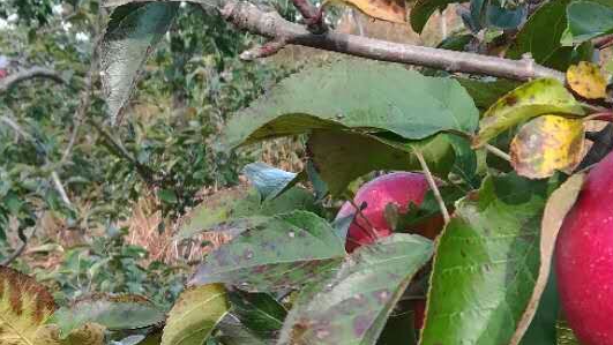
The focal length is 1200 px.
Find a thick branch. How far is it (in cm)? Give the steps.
Position in the image: (379, 46)
Endpoints: (222, 14), (554, 76)
Apparent size = √((554 − 222)² + (76 − 14)²) = 338 px
Actual size ≈ 12.4 cm
Distance from the camera = focal length × actual size / apparent size = 1200 × 12.4 / 338 = 44.0 cm
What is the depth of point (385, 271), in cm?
40.8
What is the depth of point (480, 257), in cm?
38.9
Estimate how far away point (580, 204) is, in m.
0.41
